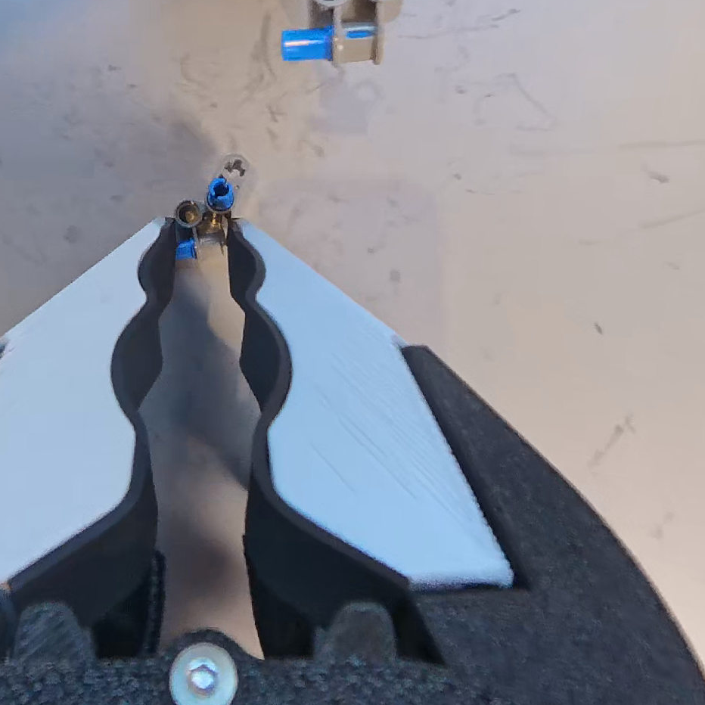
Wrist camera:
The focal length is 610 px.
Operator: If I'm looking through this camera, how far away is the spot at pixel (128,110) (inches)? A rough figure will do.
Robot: 6 inches
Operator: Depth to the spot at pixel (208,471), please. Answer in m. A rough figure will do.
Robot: 0.15 meters
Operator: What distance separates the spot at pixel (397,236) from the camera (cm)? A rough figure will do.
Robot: 16 centimeters
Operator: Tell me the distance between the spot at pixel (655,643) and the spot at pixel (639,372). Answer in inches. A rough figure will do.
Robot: 5 inches
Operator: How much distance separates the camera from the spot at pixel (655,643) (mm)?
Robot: 70 millimeters
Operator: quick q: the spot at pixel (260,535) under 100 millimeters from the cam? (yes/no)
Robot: Yes
